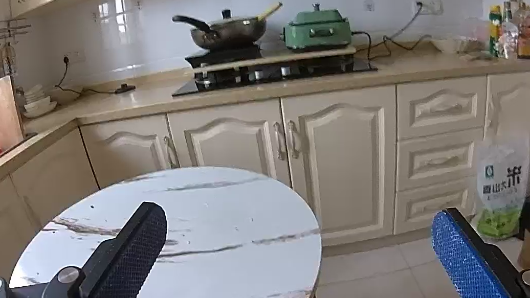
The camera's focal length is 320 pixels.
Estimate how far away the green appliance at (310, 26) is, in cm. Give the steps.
True size: about 26.0 cm
Endpoints: (284, 28), (348, 24)
Size in pixels = sqrt((348 - 284)^2 + (28 - 24)^2) = 64 px
Depth = focal length * true size / size in pixels = 320 * 26.0 / 64 = 130.0 cm
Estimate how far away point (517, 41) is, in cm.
126.1
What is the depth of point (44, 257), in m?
0.369
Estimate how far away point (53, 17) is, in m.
1.446
